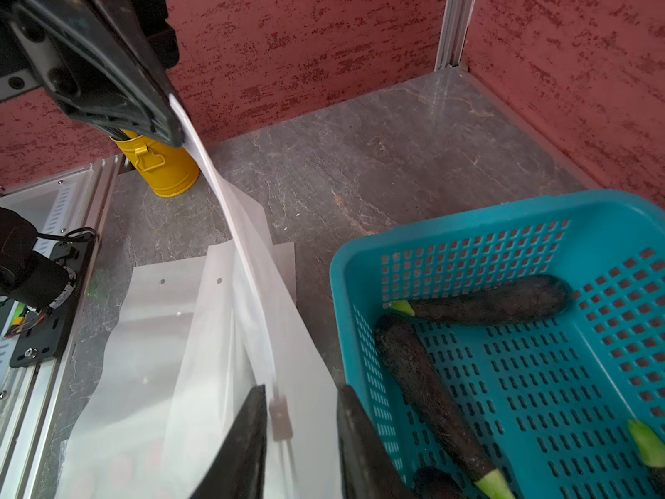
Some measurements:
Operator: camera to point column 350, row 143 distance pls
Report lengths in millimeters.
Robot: 494 millimeters
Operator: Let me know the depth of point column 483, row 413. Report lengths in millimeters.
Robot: 275 millimeters
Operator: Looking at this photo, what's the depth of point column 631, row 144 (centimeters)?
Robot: 37.1 centimeters
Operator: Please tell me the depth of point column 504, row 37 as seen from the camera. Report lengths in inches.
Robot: 19.4 inches
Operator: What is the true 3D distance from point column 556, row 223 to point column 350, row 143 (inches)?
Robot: 12.4 inches
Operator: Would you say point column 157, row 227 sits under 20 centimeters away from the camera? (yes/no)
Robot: no
